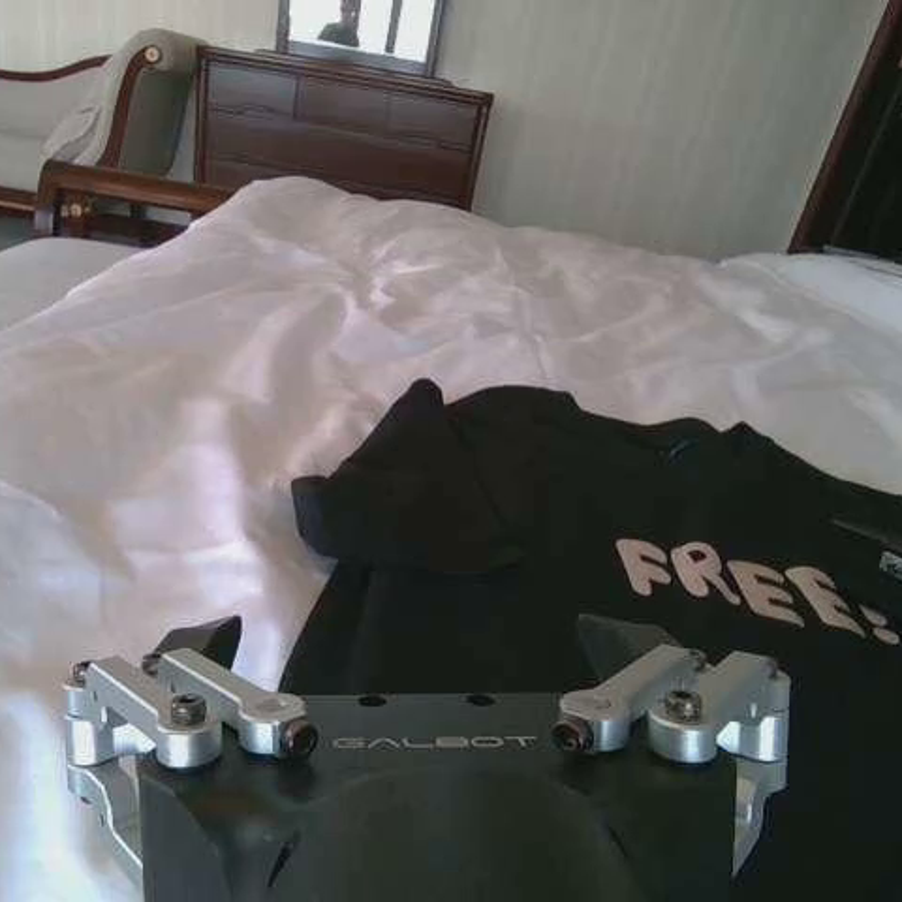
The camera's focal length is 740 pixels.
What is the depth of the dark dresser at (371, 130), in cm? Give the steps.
Real size ~ 112.3 cm
Edge pixels: (198, 115), (482, 141)
Size in pixels = sqrt((482 - 198)**2 + (141 - 115)**2) = 285 px
Depth = focal length * real size / size in pixels = 740 * 112.3 / 285 = 291.6 cm
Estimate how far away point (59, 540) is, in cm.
36.6
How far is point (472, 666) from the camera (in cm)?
34.8
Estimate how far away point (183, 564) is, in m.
0.38
